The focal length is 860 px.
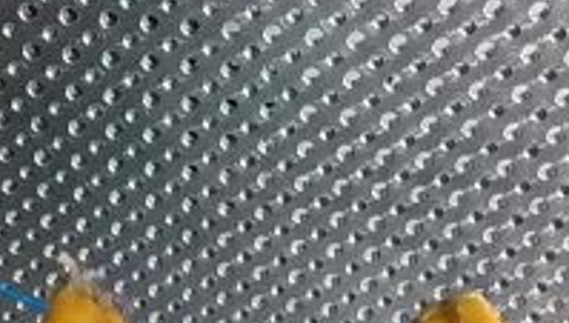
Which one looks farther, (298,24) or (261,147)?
(261,147)

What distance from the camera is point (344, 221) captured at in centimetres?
44.8

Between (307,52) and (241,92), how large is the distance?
0.126 ft

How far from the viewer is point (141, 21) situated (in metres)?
0.41

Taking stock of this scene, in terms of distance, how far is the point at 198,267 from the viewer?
468 millimetres

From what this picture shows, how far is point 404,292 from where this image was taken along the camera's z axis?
18.21 inches

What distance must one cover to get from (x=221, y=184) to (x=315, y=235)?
0.187 feet

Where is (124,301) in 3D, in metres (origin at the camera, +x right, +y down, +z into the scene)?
(-0.091, 0.079, 0.483)

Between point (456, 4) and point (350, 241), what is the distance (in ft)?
0.44

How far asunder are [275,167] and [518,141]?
119 mm

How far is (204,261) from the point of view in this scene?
0.47 meters

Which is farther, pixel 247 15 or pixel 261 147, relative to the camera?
pixel 261 147

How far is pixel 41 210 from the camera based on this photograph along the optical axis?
1.516ft

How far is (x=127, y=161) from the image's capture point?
1.455ft

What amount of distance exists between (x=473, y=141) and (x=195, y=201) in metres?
0.15

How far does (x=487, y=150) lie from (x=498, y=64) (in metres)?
0.04

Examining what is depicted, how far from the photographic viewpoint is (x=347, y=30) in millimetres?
401

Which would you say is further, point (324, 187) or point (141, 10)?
point (324, 187)

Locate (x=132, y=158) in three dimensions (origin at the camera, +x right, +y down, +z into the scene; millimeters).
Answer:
(-78, -1, 443)

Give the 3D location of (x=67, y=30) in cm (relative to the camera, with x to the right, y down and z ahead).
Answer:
(-10.5, -6.3, 41.5)

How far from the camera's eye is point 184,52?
0.41 metres
